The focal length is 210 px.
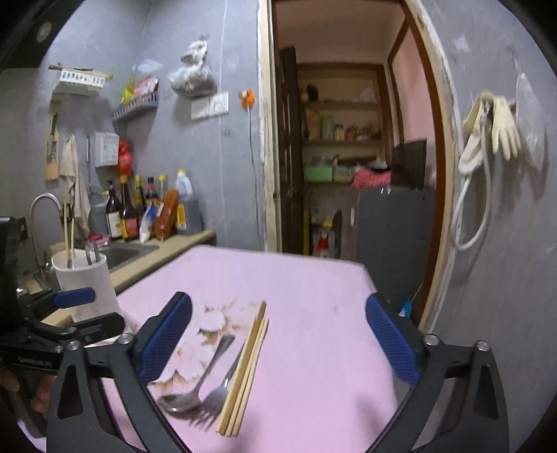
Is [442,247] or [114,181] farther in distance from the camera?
[114,181]

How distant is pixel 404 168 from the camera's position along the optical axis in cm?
117.5

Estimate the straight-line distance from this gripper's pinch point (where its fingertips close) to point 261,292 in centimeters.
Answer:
26.7

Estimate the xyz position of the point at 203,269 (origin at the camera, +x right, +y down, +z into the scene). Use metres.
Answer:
(-0.169, 0.086, 0.476)

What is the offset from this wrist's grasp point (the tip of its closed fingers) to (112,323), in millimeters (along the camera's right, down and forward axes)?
(-127, 33, -11)

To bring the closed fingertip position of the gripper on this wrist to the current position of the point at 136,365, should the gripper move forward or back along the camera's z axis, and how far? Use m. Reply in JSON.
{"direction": "back", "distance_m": 0.076}

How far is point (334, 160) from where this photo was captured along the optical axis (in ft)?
5.964

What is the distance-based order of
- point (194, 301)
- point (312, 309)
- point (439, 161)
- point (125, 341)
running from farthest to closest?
point (439, 161) → point (194, 301) → point (312, 309) → point (125, 341)

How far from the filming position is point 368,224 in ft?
3.413

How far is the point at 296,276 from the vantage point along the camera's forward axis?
1.425ft

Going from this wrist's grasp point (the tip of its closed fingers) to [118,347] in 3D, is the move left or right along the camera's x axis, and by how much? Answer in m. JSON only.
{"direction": "left", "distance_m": 0.061}

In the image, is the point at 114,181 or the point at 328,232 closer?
the point at 114,181

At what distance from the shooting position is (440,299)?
688mm

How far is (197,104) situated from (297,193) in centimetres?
96.1

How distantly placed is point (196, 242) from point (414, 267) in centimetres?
114.9

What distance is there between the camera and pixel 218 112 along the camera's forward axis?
0.712 m

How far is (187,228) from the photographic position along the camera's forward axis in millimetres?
758

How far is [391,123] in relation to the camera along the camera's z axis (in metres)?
1.544

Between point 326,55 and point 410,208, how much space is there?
1689 mm

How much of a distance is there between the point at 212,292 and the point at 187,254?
23.2 centimetres

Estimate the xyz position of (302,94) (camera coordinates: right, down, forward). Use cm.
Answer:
(24.7, -130.2, 171.5)

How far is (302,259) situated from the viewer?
1.698ft

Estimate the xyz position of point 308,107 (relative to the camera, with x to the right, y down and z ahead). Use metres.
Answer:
(0.312, -1.199, 1.780)

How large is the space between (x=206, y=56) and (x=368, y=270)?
1.347 metres

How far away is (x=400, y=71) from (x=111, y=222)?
215.6 cm

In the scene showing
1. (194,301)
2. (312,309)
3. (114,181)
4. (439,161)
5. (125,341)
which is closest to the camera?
(125,341)

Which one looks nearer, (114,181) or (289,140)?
(114,181)
